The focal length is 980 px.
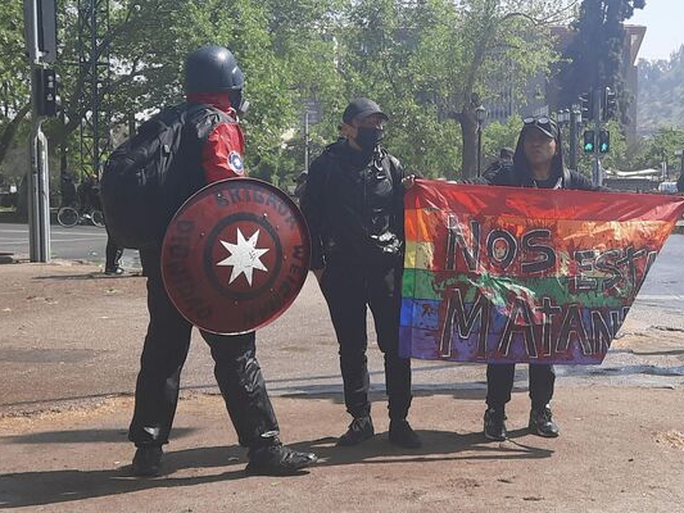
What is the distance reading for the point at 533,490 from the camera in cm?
431

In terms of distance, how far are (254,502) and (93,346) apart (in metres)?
4.84

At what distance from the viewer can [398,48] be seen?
46.1m

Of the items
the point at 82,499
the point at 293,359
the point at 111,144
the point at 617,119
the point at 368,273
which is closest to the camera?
the point at 82,499

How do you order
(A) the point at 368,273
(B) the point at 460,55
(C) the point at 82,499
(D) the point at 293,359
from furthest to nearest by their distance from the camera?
(B) the point at 460,55
(D) the point at 293,359
(A) the point at 368,273
(C) the point at 82,499

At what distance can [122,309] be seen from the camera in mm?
11172

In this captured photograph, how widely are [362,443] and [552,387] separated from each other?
1.14 meters

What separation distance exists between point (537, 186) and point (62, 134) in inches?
1299

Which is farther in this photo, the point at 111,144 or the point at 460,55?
the point at 460,55

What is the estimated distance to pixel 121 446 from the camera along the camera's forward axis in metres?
5.17

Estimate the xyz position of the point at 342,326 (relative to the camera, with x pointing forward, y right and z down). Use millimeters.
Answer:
(5188, 0, 372)

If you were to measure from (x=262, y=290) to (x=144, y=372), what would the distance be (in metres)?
0.74

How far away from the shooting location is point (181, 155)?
439cm

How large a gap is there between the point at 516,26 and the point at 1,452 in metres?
39.8

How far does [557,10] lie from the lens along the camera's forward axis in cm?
4218

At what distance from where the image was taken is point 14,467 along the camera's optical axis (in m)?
4.75

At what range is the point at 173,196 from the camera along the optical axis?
439 centimetres

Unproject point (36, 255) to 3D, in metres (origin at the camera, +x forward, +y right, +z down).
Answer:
(17.88, -5.57, -0.01)

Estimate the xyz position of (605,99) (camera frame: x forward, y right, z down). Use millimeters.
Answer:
(26971, 7306, -4366)

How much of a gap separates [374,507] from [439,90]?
138 ft

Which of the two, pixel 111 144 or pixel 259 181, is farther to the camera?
pixel 111 144

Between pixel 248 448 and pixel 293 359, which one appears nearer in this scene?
pixel 248 448

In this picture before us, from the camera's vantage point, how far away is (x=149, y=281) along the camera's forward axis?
4569mm
